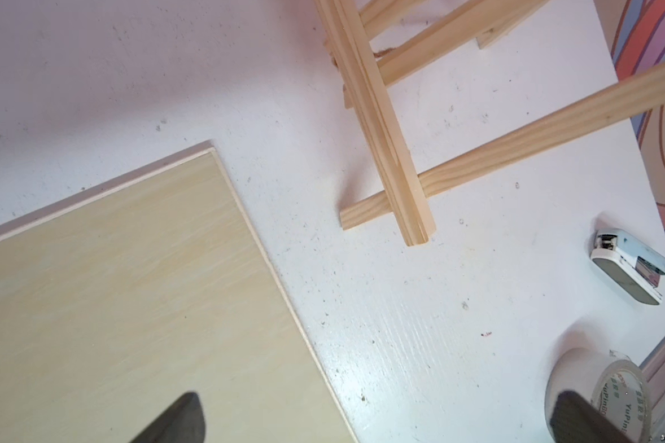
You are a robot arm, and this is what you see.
* **gripper-frame in-plane gripper move to the pale wooden easel located at (x=348, y=23):** 0.6 inches left, 3.0 inches up
* **the board located at (x=20, y=348) offset left or right of the jaws:** 7.7 inches left
* **the pale wooden easel located at (x=348, y=23) axial distance ahead of gripper:** 6.5 inches
* **fingers to the board located at (x=20, y=348) forward along the gripper's axis:** 3.5 inches
